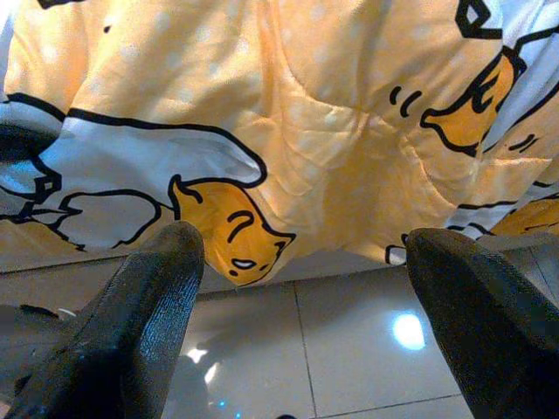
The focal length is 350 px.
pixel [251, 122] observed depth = 27.1 centimeters
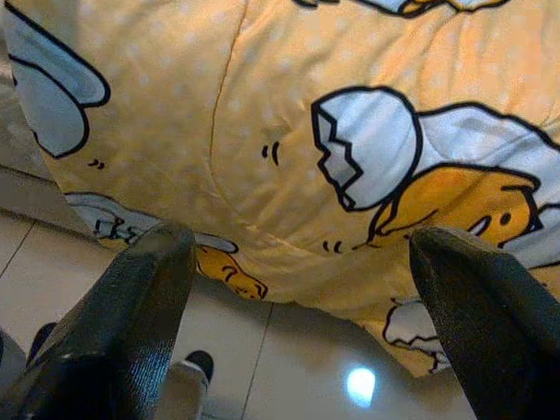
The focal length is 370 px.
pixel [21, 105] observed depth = 36.6 centimeters
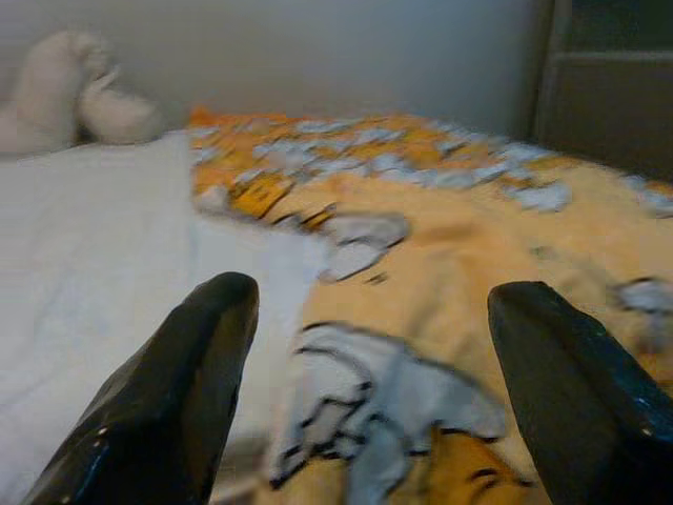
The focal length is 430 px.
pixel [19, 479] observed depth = 32.7 centimeters
